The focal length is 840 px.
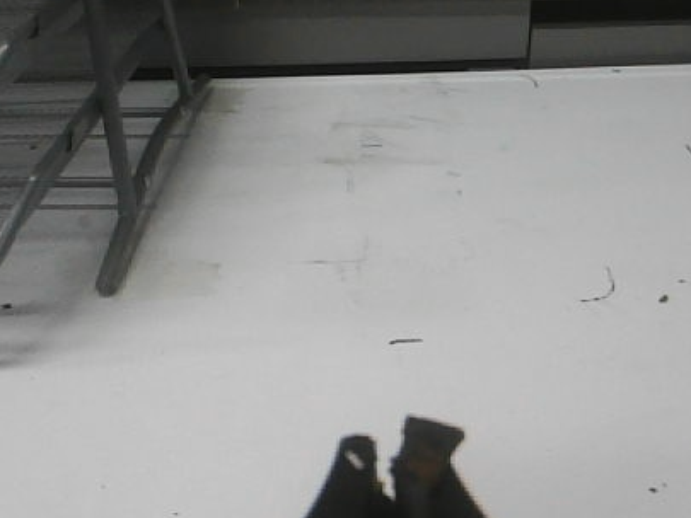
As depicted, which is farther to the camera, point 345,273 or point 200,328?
point 345,273

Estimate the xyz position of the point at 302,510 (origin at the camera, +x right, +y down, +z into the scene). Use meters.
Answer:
(-0.016, 0.092, 0.309)

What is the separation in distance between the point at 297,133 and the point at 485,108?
139 millimetres

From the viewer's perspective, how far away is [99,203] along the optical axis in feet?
1.674

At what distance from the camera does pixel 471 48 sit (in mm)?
664

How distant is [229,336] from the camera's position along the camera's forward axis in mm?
398

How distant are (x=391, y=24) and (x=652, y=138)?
22.0cm

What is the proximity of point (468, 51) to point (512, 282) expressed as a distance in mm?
298

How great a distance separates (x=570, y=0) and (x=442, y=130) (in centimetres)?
16.1

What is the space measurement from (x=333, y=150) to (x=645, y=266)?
0.223 metres

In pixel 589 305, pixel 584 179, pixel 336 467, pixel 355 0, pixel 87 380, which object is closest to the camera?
pixel 336 467

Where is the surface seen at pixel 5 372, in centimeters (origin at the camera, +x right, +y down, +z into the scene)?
(-15.1, 5.1, 38.3)

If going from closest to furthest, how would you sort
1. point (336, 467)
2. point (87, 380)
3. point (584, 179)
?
point (336, 467) < point (87, 380) < point (584, 179)

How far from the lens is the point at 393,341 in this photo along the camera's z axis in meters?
0.389

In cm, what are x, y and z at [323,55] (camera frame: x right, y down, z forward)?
(-1.7, -16.2, 67.0)

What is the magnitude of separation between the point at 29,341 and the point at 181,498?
0.429 ft

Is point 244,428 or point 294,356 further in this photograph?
point 294,356

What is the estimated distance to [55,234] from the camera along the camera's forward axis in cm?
48.3

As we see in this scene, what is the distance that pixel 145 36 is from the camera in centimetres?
54.5

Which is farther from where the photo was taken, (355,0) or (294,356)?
(355,0)

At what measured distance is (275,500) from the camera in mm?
313

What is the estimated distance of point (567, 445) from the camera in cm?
32.8

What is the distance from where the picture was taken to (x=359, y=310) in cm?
41.1
